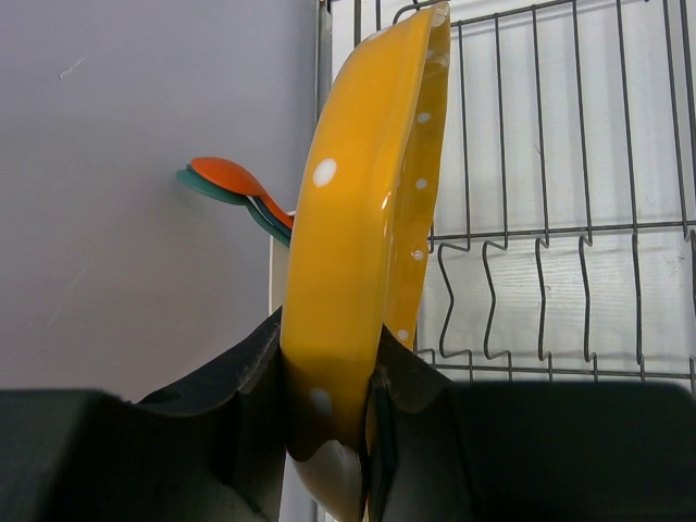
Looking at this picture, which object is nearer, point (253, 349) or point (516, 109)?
point (253, 349)

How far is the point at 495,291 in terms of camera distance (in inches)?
14.23

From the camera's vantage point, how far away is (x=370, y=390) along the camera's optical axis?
0.091 metres

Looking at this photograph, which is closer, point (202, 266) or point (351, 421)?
point (351, 421)

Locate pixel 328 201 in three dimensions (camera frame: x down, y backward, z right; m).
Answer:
(-0.013, -0.084, -0.003)

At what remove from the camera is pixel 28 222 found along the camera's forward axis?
179 millimetres

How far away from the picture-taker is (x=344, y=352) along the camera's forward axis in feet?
0.281

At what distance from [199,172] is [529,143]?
0.275 m

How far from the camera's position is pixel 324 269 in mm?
85

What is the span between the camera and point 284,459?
0.118 meters

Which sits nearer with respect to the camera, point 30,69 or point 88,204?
point 30,69

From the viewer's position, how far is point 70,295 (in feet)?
0.645

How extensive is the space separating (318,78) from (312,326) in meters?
0.417

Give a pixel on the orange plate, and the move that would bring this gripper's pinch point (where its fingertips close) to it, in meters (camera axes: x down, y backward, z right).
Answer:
[364,240], offset (-0.022, 0.067, 0.010)

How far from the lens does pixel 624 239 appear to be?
33.1 centimetres

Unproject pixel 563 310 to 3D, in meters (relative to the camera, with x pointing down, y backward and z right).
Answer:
(0.034, -0.342, 0.178)

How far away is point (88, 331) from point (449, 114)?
1.100 feet

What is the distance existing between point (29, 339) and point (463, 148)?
1.132 ft
